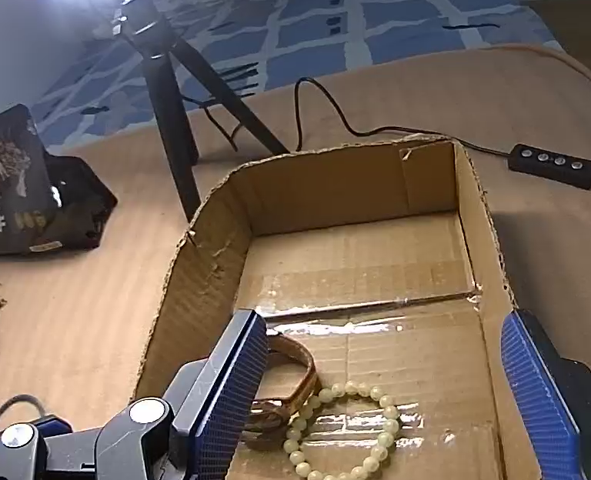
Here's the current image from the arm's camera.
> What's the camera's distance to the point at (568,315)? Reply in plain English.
From where the picture was taken, the point at (568,315) is about 23.6 cm away.
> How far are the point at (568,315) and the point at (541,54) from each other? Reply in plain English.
Taking depth into account, the point at (568,315) and the point at (541,54) are 35.5 cm apart.
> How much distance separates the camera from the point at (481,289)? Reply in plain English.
The point at (481,289) appears at a camera distance of 25.2 cm.
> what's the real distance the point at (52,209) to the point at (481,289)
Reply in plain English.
The segment joining the point at (52,209) and the point at (481,289) has a length of 36.2 cm.
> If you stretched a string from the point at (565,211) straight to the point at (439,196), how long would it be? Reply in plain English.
The point at (565,211) and the point at (439,196) sit about 9.2 cm from each other.
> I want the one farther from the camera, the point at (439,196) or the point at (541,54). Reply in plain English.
Out of the point at (439,196) and the point at (541,54), the one further from the camera is the point at (541,54).
